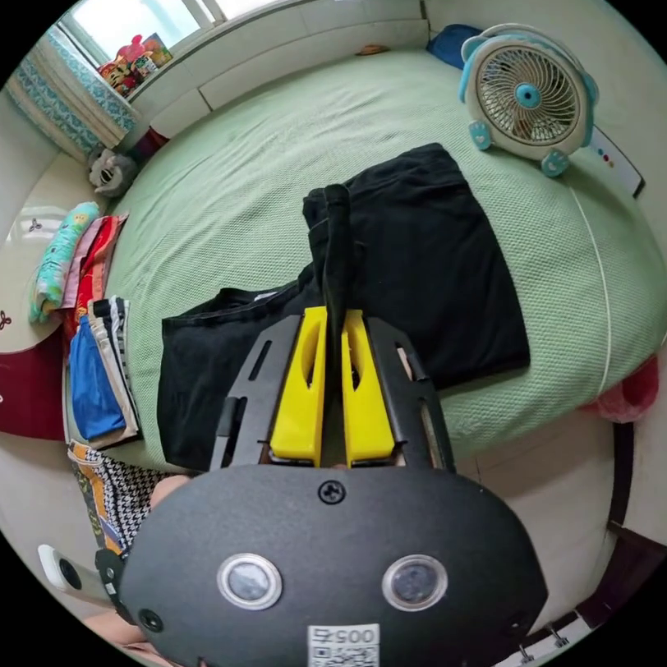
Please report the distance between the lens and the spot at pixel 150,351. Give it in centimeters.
approx. 45.7 cm
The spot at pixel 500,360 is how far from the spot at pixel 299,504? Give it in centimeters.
approx. 29.8 cm
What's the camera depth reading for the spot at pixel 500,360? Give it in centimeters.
approx. 24.5 cm
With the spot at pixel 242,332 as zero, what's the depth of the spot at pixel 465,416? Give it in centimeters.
approx. -9.1 cm
